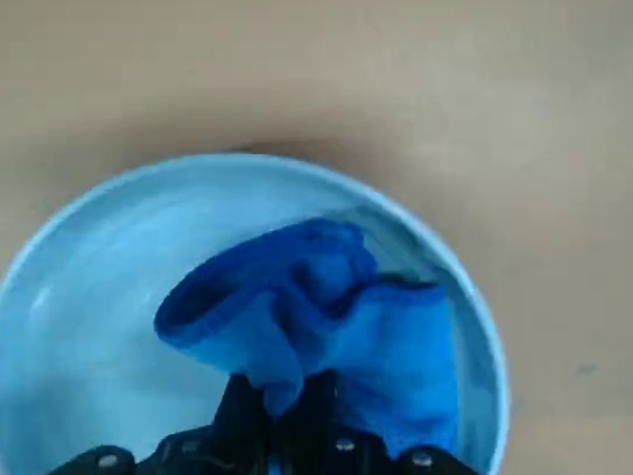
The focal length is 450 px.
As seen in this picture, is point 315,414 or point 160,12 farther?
point 160,12

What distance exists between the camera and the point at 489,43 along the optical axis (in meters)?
0.164

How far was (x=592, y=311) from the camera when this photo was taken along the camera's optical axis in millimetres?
183

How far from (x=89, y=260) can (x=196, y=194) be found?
0.049 meters

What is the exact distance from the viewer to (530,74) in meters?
0.166

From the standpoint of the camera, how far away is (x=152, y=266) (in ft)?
0.572

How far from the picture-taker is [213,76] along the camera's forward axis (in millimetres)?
168

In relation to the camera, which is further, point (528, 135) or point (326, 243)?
point (528, 135)

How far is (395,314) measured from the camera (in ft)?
0.470

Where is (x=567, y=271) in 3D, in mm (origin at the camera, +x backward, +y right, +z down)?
(-180, 100, 14)

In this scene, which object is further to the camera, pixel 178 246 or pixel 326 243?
pixel 178 246

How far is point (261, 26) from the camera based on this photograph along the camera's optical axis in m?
0.164

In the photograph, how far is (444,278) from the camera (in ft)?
0.523

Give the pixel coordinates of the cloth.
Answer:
[319,316]

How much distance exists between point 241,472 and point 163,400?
0.099 metres

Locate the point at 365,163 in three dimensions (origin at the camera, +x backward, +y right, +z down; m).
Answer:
(-0.173, 0.019, -0.028)

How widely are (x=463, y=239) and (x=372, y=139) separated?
2.09 inches

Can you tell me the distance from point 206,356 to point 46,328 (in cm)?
8.4
